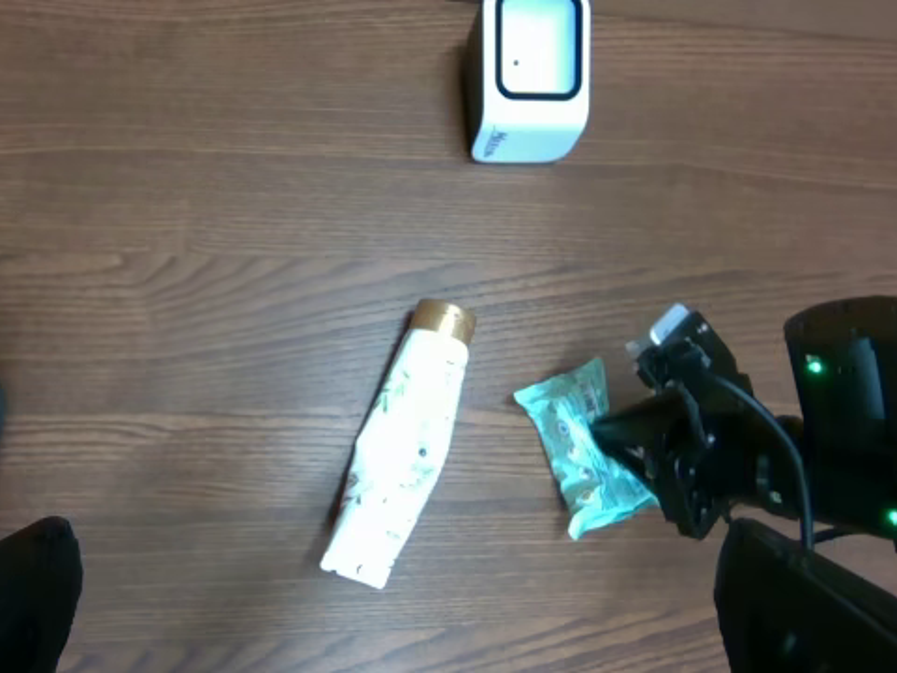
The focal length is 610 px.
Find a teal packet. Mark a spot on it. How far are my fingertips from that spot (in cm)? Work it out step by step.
Where the fingertips would meet: at (382, 553), depth: about 9.5 cm
Teal packet: at (565, 400), depth: about 48.5 cm
Forward = object depth - fingertip depth = 48.5 - 9.5 = 39.0 cm
Right of the fingertips: about 14.2 cm
Down from the fingertips: about 1.6 cm
Total distance = sqrt(forward^2 + right^2 + down^2) = sqrt(39.0^2 + 14.2^2 + 1.6^2) = 41.5 cm
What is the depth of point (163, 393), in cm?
45.3
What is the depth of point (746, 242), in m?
0.556
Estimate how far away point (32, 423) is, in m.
0.435
